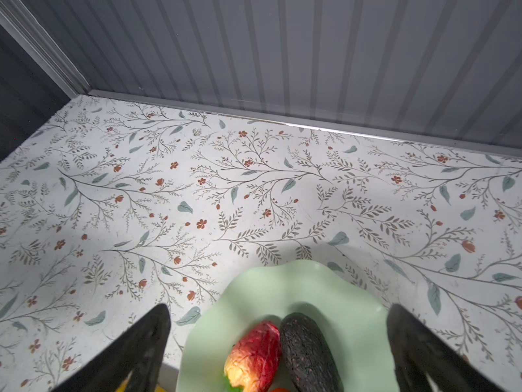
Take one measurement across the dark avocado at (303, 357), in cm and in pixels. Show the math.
Physical size ≈ 4.6 cm
Opposite edges: (285, 365), (328, 348)
Size in the image = √((328 − 285)² + (365 − 348)²) = 46 px
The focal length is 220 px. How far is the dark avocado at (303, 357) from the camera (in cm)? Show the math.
Distance = focal length × physical size / size in the image = 220 × 4.6 / 46 = 22.0 cm
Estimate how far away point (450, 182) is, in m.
0.354
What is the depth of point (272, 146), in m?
0.429
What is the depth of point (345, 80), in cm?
39.8
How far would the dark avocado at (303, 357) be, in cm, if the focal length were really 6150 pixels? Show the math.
Distance = focal length × physical size / size in the image = 6150 × 4.6 / 46 = 615.0 cm
